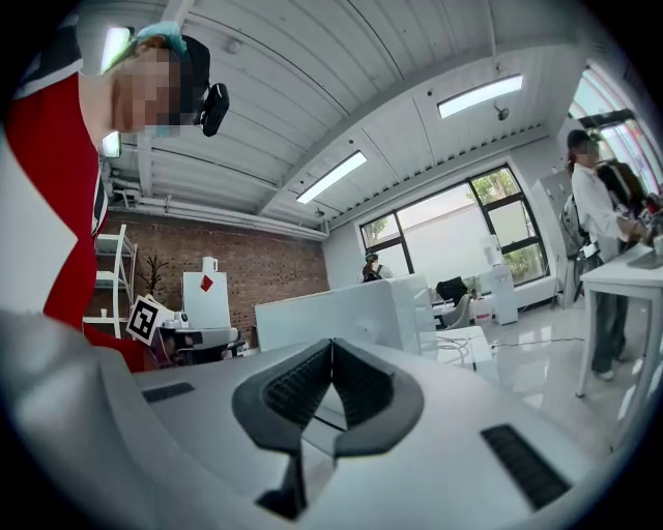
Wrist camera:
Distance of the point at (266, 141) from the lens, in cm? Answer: 154.8 cm
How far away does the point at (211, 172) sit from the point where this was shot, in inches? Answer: 66.6 in
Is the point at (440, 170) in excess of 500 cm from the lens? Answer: no
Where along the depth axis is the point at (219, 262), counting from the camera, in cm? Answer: 222.8 cm
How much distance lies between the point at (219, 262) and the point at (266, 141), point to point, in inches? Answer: 75.9 in
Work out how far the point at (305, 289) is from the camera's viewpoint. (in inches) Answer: 136.5 in
